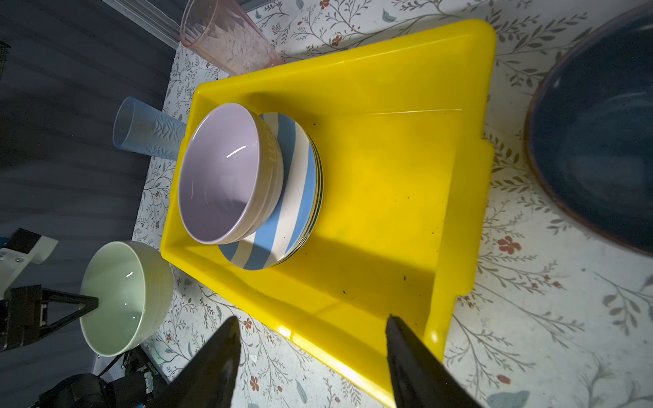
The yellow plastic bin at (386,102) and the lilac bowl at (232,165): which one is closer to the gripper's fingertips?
the yellow plastic bin
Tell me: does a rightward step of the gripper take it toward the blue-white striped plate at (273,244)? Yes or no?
no
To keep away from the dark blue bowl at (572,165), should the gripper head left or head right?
left
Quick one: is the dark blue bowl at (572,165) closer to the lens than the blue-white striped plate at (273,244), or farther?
closer
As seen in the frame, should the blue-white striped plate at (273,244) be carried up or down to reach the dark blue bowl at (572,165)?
up
